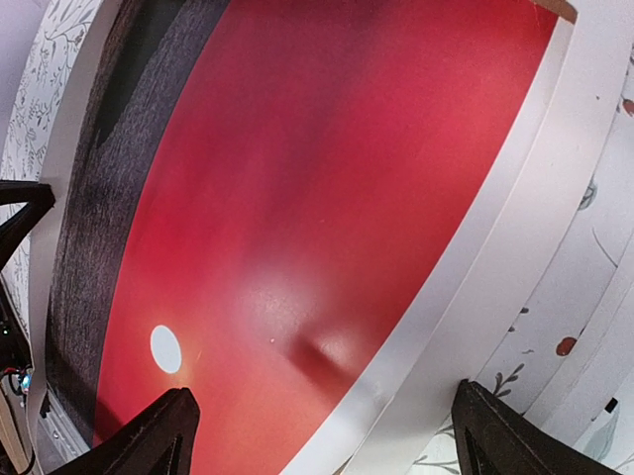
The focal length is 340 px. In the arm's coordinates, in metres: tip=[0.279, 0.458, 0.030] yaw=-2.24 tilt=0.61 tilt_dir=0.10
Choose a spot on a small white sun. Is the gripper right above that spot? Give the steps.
Small white sun: pixel (163, 341)
Going straight down, the gripper lands at: (346, 384)
Offset right in the image ≈ -0.096 m
Offset up in the image ≈ 0.001 m
Image right, in the arm's axes = (cos(yaw), sin(yaw)) = (cos(-2.24), sin(-2.24)) = (-0.620, -0.784)
Image up, in the arm's axes = (-sin(yaw), cos(yaw)) = (0.784, -0.620)
Move = offset right × image right + offset up × image up = -0.096 × (-0.620, -0.784) + 0.001 × (0.784, -0.620) = (0.060, 0.075) m
Goal = tip + move = (0.279, 0.458) + (0.060, 0.075) = (0.339, 0.533) m
Length of the move = √(0.060² + 0.075²) = 0.096 m
Lined up (within 0.02 m)? 0.096 ≥ 0.02, so no
